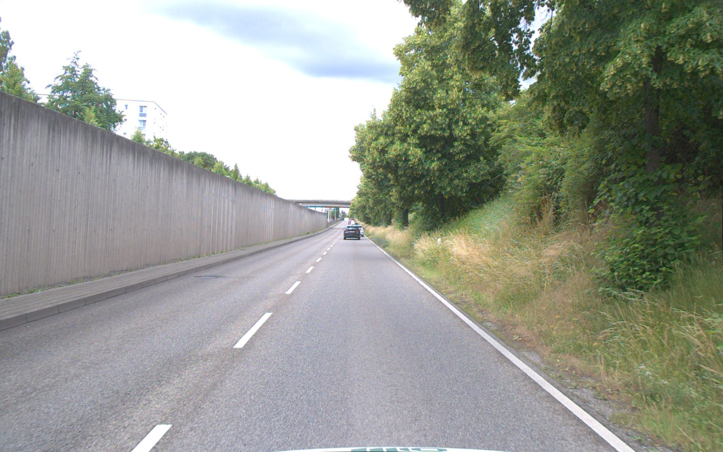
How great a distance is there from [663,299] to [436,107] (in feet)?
65.5

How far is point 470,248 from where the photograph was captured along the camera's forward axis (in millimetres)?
15259

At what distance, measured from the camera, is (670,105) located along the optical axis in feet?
30.0

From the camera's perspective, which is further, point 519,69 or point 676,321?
point 519,69

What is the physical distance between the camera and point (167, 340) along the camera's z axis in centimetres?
807

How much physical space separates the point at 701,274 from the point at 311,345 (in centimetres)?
484

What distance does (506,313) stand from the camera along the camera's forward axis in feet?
34.5

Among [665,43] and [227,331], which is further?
[227,331]

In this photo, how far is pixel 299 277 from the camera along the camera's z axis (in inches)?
698

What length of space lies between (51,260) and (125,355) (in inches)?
230

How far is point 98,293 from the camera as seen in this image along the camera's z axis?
1189 cm

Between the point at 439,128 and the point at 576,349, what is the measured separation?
19.7 metres

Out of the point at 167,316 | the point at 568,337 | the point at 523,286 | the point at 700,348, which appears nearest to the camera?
the point at 700,348

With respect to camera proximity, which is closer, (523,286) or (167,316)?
(167,316)

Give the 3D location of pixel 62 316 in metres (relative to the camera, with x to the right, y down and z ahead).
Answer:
(-4.95, 1.46, 9.88)

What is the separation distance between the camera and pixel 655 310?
287 inches

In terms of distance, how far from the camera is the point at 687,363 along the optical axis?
18.9 feet

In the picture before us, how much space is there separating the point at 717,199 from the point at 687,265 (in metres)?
2.78

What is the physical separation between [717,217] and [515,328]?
132 inches

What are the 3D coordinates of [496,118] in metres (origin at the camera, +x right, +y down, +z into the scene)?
(5.44, -4.15, 25.63)

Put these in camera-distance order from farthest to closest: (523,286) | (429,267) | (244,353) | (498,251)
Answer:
(429,267) → (498,251) → (523,286) → (244,353)

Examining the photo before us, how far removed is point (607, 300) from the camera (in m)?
8.64

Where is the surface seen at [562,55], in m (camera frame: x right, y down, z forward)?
(2.53, -2.06, 7.89)
